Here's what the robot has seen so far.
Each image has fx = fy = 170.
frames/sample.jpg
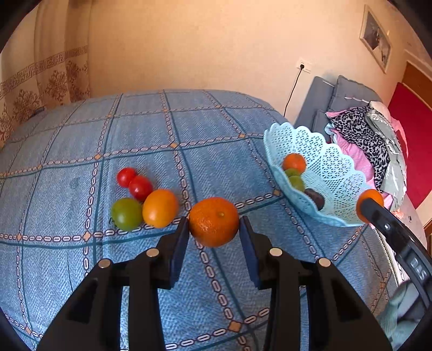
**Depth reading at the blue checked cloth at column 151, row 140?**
258 mm.

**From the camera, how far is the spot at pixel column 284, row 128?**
269 mm.

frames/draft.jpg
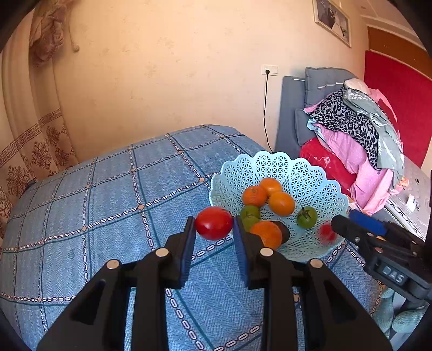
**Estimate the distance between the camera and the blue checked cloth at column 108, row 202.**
281 mm.

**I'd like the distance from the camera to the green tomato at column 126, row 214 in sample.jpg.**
144 mm.

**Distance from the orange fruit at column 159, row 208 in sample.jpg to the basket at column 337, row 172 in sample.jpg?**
318 mm.

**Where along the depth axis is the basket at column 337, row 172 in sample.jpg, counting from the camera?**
261 mm.

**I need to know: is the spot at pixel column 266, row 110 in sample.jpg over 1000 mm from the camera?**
No.

